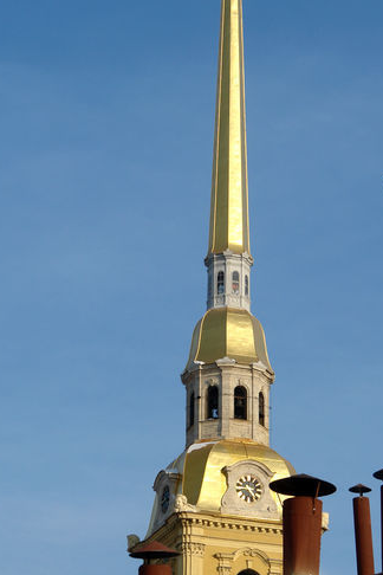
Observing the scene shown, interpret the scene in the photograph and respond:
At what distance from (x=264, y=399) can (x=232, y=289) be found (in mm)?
6602

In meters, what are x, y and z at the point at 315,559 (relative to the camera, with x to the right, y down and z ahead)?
(2.58, 5.66, 30.17)

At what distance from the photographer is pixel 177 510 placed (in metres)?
64.8

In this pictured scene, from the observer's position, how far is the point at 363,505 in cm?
3915

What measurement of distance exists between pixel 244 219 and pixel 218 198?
2104 millimetres

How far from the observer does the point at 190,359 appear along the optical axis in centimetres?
7228

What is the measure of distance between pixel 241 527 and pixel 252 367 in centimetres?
871

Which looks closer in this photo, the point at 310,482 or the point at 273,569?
the point at 310,482

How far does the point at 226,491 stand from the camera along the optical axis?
66.1m

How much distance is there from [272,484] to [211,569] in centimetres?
3312

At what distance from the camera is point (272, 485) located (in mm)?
32566

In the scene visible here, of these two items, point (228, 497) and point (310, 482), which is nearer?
point (310, 482)

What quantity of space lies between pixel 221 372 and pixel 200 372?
119 cm

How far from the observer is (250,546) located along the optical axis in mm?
65174

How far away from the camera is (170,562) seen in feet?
216

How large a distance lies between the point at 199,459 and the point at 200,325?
8.11 metres

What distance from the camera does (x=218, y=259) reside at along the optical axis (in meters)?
75.7

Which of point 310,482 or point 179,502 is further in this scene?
point 179,502

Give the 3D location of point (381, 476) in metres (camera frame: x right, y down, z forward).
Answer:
(4.75, 4.72, 36.08)

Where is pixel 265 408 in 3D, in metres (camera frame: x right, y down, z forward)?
(3.63, 5.95, 70.87)

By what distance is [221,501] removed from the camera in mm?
65783
